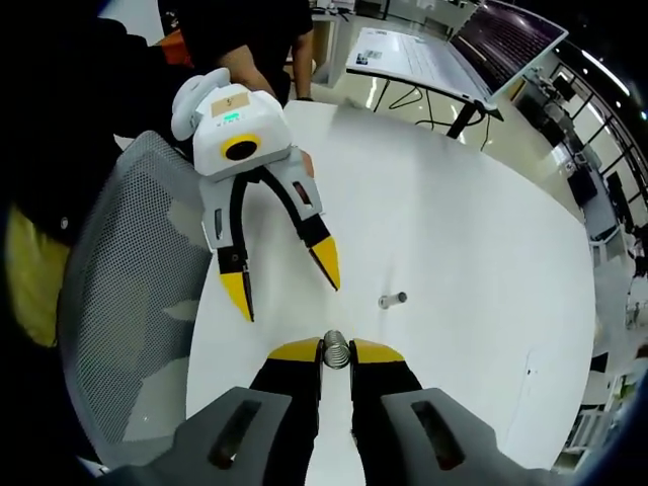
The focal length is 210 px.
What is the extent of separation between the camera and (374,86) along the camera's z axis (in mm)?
1639

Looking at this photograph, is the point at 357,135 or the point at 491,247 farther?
the point at 357,135

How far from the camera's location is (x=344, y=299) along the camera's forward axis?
25.9 cm

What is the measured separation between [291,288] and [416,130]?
0.399 m

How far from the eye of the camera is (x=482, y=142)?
156.7 centimetres

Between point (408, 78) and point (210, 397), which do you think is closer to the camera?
point (210, 397)

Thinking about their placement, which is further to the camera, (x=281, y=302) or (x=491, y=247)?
(x=491, y=247)

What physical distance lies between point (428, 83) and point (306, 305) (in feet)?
1.233

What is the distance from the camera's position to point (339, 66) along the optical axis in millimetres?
1591

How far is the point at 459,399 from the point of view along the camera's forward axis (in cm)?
21.7

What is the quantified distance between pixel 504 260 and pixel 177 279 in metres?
0.529

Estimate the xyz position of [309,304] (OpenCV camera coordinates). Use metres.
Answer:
(-0.027, 0.070, 0.253)

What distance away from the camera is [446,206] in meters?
0.322

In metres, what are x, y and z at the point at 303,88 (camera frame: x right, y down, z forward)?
(-0.106, -0.583, 0.628)

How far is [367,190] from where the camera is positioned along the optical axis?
1.035ft

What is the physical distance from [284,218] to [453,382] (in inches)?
13.43

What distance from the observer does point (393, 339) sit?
246 mm

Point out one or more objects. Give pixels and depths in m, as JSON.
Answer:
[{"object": "held spring", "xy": [334, 347], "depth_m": 0.111}, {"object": "bare pin", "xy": [394, 300], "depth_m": 0.217}]
